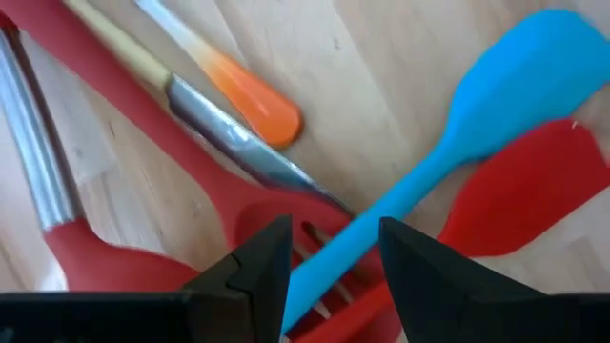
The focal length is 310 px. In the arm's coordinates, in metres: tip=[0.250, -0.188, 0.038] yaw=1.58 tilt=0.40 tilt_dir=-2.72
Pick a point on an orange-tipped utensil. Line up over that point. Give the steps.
Orange-tipped utensil: pixel (257, 109)
Going straight down, the gripper lands at: (340, 219)
Gap right in the picture ≈ -0.039 m
Gap up in the picture ≈ 0.049 m
Picture right, in the arm's axes = (cos(yaw), sin(yaw)) = (cos(1.58), sin(1.58)) = (-0.009, 1.000)
Picture up, in the arm's axes = (-sin(yaw), cos(yaw)) = (-1.000, -0.009)
Move = gap right · picture right + gap up · picture up = -0.039 · (-0.009, 1.000) + 0.049 · (-1.000, -0.009) = (-0.049, -0.039) m
New position = tip + move = (0.250, -0.188) + (-0.049, -0.039) = (0.201, -0.227) m
Distance to move = √((-0.049)² + (-0.039)²) = 0.063 m
Lined up to begin with (within 0.02 m)? 0.063 ≥ 0.02, so no
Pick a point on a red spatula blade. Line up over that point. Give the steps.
Red spatula blade: pixel (534, 199)
Going straight down, the gripper lands at: (340, 219)
Gap right in the picture ≈ 0.077 m
Gap up in the picture ≈ 0.009 m
Picture right, in the arm's axes = (cos(yaw), sin(yaw)) = (cos(1.58), sin(1.58)) = (-0.009, 1.000)
Picture up, in the arm's axes = (-sin(yaw), cos(yaw)) = (-1.000, -0.009)
Move = gap right · picture right + gap up · picture up = 0.077 · (-0.009, 1.000) + 0.009 · (-1.000, -0.009) = (-0.010, 0.077) m
New position = tip + move = (0.250, -0.188) + (-0.010, 0.077) = (0.240, -0.111) m
Distance to move = √((-0.010)² + 0.077²) = 0.078 m
Lined up to begin with (within 0.02 m)? 0.078 ≥ 0.02, so no
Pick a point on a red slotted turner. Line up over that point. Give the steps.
Red slotted turner: pixel (250, 207)
Going straight down, the gripper lands at: (340, 219)
Gap right in the picture ≈ -0.039 m
Gap up in the picture ≈ 0.005 m
Picture right, in the arm's axes = (cos(yaw), sin(yaw)) = (cos(1.58), sin(1.58)) = (-0.009, 1.000)
Picture up, in the arm's axes = (-sin(yaw), cos(yaw)) = (-1.000, -0.009)
Move = gap right · picture right + gap up · picture up = -0.039 · (-0.009, 1.000) + 0.005 · (-1.000, -0.009) = (-0.005, -0.039) m
New position = tip + move = (0.250, -0.188) + (-0.005, -0.039) = (0.245, -0.227) m
Distance to move = √((-0.005)² + (-0.039)²) = 0.039 m
Lined up to begin with (within 0.02 m)? 0.039 ≥ 0.02, so no
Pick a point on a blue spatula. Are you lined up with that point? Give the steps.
Blue spatula: pixel (496, 105)
Going straight down, the gripper lands at: (340, 219)
Gap right in the picture ≈ 0.061 m
Gap up in the picture ≈ 0.046 m
Picture right, in the arm's axes = (cos(yaw), sin(yaw)) = (cos(1.58), sin(1.58)) = (-0.009, 1.000)
Picture up, in the arm's axes = (-sin(yaw), cos(yaw)) = (-1.000, -0.009)
Move = gap right · picture right + gap up · picture up = 0.061 · (-0.009, 1.000) + 0.046 · (-1.000, -0.009) = (-0.047, 0.061) m
New position = tip + move = (0.250, -0.188) + (-0.047, 0.061) = (0.203, -0.127) m
Distance to move = √((-0.047)² + 0.061²) = 0.077 m
Lined up (within 0.02 m)? 0.077 ≥ 0.02, so no
